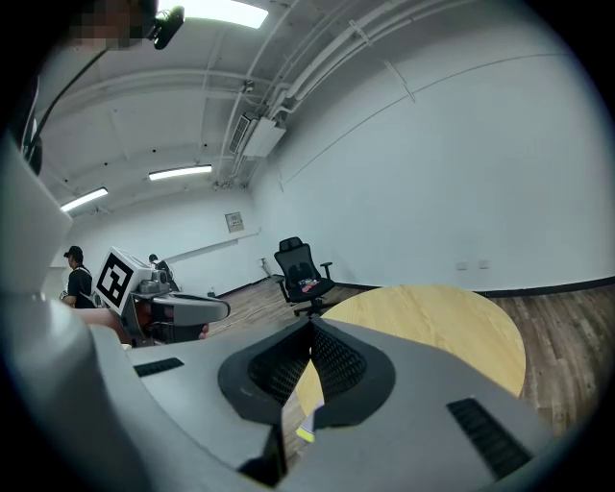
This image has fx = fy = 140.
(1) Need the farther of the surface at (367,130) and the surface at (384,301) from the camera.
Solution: the surface at (367,130)
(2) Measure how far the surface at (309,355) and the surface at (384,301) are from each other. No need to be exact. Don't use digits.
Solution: fifty centimetres
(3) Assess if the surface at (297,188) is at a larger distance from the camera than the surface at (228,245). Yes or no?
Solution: no
